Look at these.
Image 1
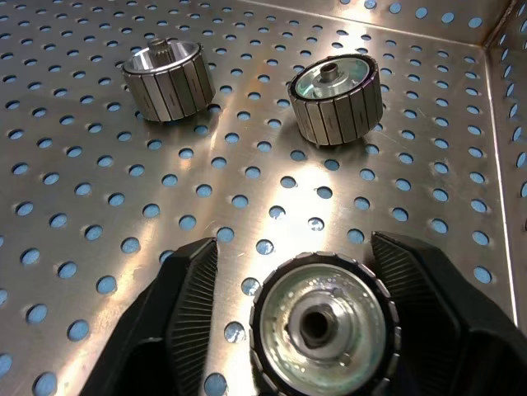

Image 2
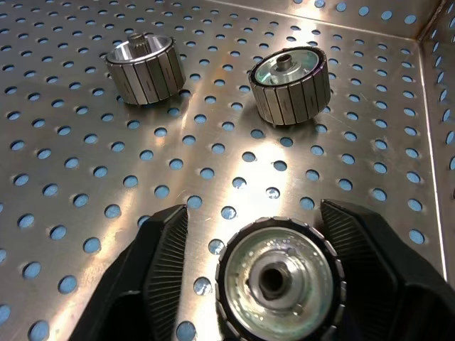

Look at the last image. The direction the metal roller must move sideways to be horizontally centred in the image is right.
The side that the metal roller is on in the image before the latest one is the left.
